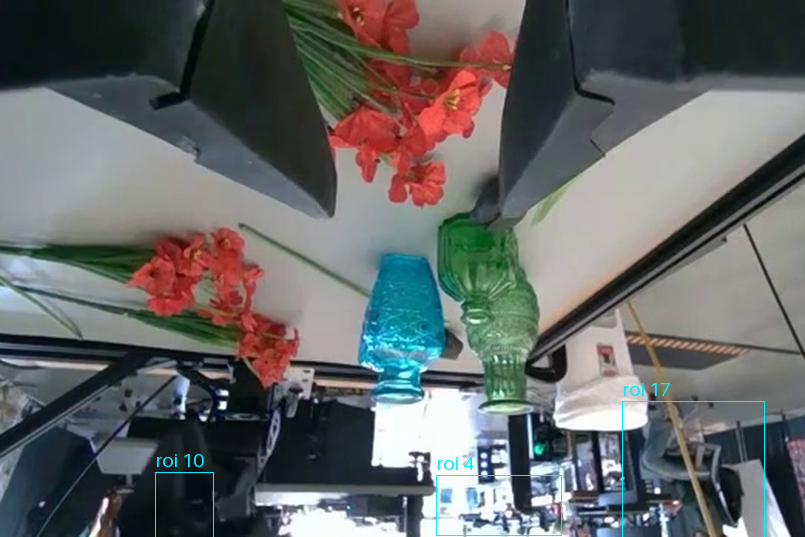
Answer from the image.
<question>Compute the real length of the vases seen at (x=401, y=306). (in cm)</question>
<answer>13.3 cm</answer>
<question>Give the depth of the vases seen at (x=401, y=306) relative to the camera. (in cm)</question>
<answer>43.4 cm</answer>
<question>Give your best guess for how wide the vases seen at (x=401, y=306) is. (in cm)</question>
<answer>6.9 cm</answer>
